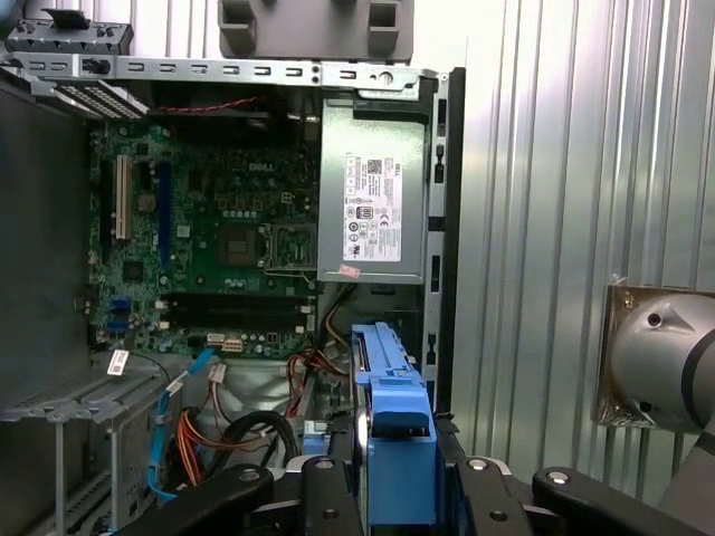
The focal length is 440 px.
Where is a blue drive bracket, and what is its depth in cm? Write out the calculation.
Pixel: (403, 436)
Edge pixels: (371, 426), (433, 421)
Size in pixels = sqrt((433 - 371)^2 + (426 - 421)^2) = 62 px
True size: about 1.9 cm
Depth = focal length * true size / size in pixels = 440 * 1.9 / 62 = 13.5 cm
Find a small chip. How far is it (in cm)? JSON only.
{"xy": [132, 268], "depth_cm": 46.1}
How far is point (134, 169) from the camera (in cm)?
45.5
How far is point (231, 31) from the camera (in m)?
0.43
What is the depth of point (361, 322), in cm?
47.7
